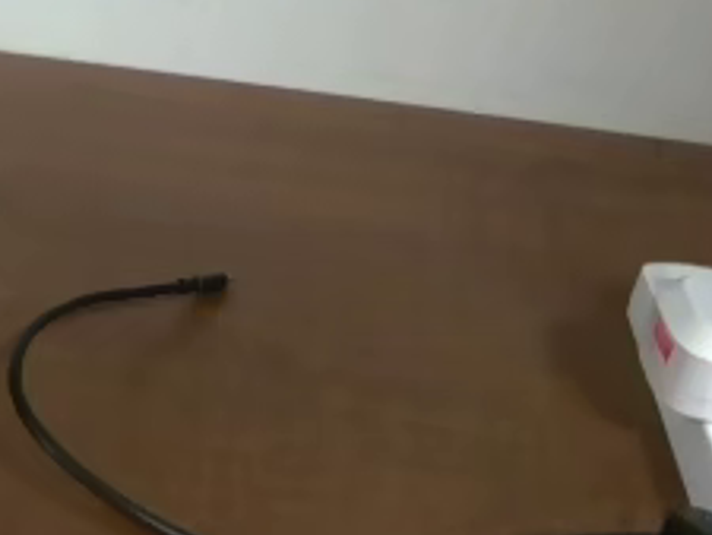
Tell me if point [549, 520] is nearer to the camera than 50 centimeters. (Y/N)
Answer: Y
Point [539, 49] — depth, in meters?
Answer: about 0.611 meters
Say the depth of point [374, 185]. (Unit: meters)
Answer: about 0.539 meters
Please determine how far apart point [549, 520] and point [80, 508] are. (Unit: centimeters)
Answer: about 15.2 centimeters
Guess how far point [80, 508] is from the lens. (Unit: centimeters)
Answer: about 32.3 centimeters
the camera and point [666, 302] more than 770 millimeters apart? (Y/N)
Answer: N
